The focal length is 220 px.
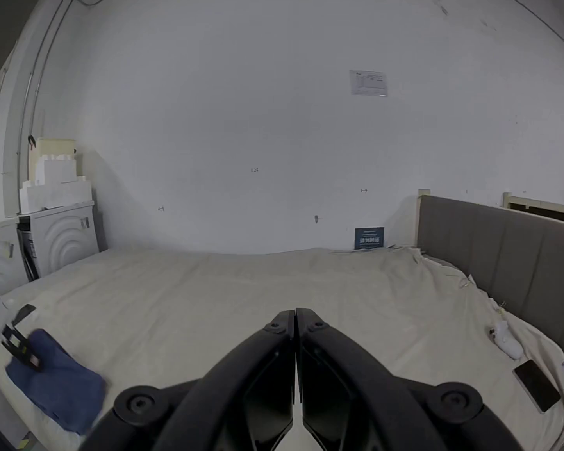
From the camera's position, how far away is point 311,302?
0.682m

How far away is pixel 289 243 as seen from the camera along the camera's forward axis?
4.167 ft

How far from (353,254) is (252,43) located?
1.380 metres

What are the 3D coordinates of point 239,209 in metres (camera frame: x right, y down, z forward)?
(-0.244, -0.091, 1.262)

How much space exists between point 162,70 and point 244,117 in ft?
2.458

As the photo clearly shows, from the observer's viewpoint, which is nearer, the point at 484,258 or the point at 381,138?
the point at 484,258

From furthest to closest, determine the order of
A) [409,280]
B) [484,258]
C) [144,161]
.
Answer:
[144,161], [409,280], [484,258]

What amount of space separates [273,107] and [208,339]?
1.146 meters

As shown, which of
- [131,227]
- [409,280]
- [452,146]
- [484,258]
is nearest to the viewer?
[484,258]

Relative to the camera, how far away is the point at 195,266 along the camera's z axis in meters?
1.030

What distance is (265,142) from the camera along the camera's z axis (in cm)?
117.6

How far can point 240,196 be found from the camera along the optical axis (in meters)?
1.249

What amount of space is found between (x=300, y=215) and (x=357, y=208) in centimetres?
32.8

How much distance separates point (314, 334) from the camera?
7.9 centimetres

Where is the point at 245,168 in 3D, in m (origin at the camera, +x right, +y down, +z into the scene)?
(-0.206, -0.321, 1.214)

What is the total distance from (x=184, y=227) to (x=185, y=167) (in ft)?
1.219

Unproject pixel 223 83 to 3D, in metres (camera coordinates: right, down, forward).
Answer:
(-0.362, -0.837, 1.124)

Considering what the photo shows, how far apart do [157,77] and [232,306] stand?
4.945ft

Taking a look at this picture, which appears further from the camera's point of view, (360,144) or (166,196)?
(166,196)

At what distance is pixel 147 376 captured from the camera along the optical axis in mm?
366

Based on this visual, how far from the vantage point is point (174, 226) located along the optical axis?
4.356 ft

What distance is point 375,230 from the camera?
1.207m
